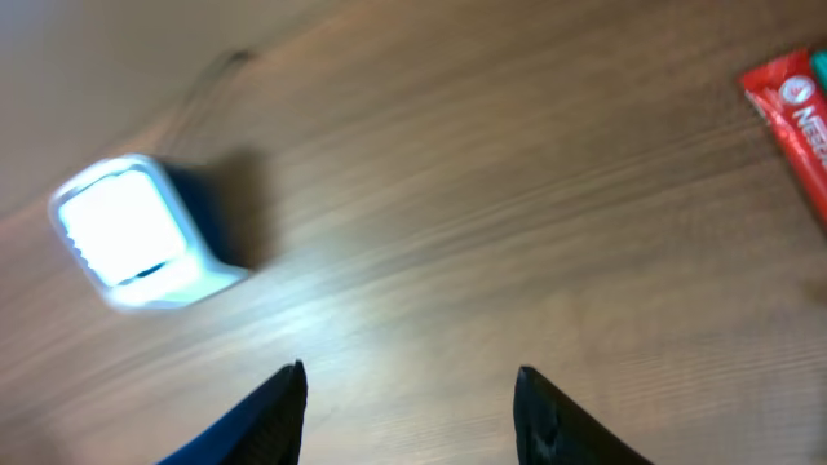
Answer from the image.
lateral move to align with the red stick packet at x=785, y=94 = right 22.8 cm
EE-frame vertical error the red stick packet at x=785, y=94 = up 4.1 cm
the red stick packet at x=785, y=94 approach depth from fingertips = 19.6 cm
